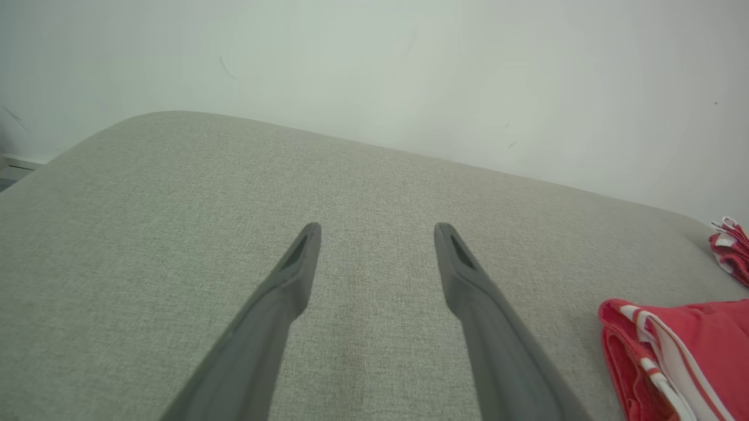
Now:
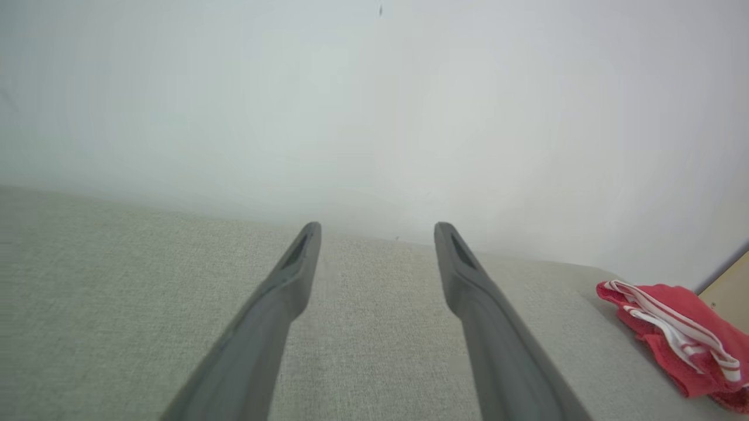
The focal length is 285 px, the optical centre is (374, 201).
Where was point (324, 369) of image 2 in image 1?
[452, 210]
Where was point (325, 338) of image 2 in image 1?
[449, 198]
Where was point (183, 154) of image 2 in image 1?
[328, 100]
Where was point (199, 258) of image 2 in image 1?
[365, 155]
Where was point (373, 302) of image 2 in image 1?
[476, 189]
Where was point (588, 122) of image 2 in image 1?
[680, 65]
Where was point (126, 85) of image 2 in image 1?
[295, 50]
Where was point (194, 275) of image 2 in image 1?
[366, 162]
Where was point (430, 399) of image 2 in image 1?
[519, 235]
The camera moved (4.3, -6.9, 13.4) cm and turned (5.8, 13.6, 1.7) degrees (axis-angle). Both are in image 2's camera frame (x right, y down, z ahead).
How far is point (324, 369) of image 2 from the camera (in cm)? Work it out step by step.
Match in image 1: (452, 210)
Lens distortion: small
Corrected for the turn = (452, 210) rotated by (-5.8, -13.6, -1.7) degrees = (383, 237)
Disparity in y = 237 - 369 = -132 px
Pixels from centre = 237 - 201 = 36 px
Depth = (focal length * move down - pixels from centre * move ahead) / disparity = (285 * (-6.9) - 36 * 13.4) / (-132) = (-1966.5 - 482.4) / (-132) = -2448.9 / (-132) = 18.6 cm
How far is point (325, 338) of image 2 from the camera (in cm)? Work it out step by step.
Match in image 1: (449, 198)
Lens distortion: small
Corrected for the turn = (449, 198) rotated by (-5.8, -13.6, -1.7) degrees = (380, 226)
Disparity in y = 226 - 338 = -112 px
Pixels from centre = 226 - 201 = 25 px
Depth = (focal length * move down - pixels from centre * move ahead) / disparity = (285 * (-6.9) - 25 * 13.4) / (-112) = (-1966.5 - 335) / (-112) = -2301.5 / (-112) = 20.5 cm
